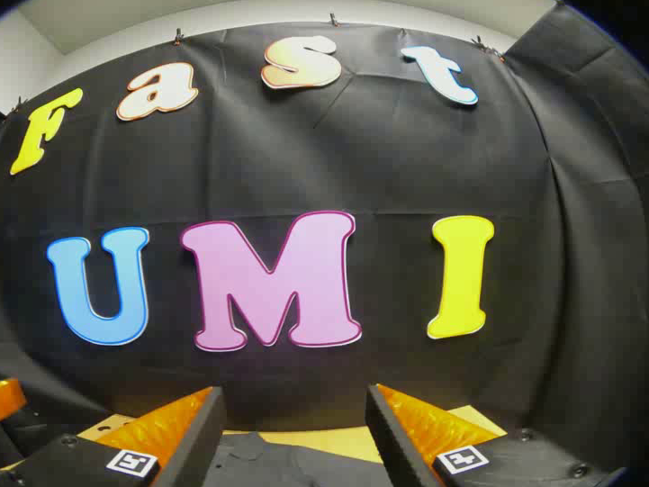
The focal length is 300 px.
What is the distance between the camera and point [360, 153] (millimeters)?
648 mm
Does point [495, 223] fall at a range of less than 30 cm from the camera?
nope
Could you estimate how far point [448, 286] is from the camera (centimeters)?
63.2 cm
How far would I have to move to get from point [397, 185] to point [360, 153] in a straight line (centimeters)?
12.1 cm
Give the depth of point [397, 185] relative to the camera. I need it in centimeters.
64.5 cm
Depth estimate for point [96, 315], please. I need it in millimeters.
484 mm
